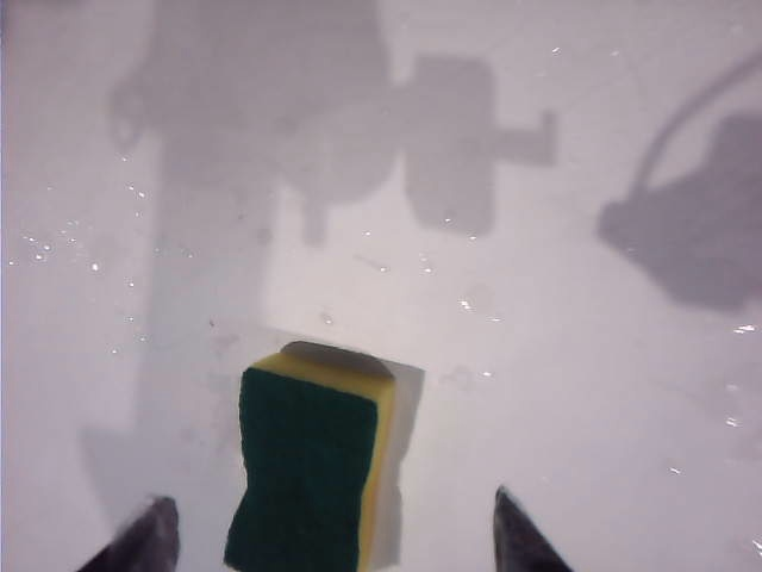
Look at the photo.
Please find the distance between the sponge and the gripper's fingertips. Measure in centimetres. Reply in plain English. roughly 14.7 cm
